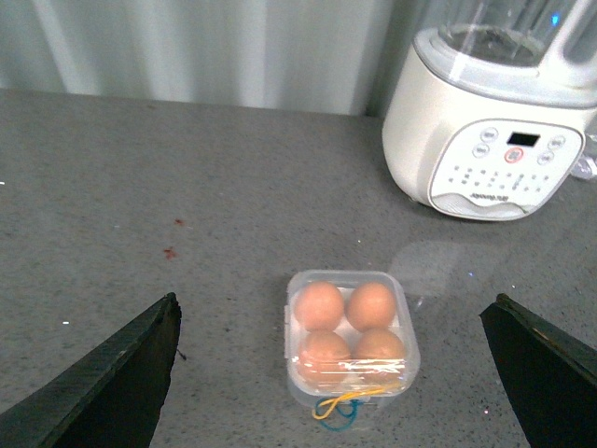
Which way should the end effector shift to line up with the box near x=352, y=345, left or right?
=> Right.
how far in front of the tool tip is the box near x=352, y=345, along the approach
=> 12.2 cm.
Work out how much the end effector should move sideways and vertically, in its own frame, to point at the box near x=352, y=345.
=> Right 3.2 cm, down 14.7 cm.
